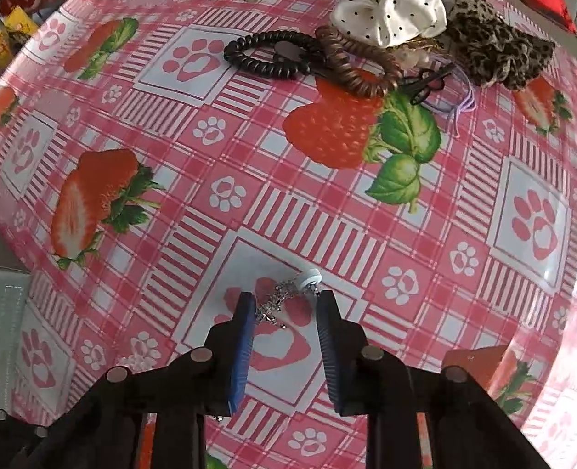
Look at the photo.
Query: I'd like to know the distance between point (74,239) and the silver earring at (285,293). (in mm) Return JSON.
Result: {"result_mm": 138}
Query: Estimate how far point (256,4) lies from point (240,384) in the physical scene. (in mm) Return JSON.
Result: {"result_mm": 251}
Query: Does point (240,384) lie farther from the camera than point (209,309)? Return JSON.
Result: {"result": false}
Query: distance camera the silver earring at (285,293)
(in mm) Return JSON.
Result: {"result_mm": 132}
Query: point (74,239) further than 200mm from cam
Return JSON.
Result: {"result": false}
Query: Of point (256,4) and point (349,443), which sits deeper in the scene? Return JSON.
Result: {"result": "point (256,4)"}
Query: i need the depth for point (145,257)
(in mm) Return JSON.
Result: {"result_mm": 138}
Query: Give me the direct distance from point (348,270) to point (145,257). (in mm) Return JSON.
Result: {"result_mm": 106}
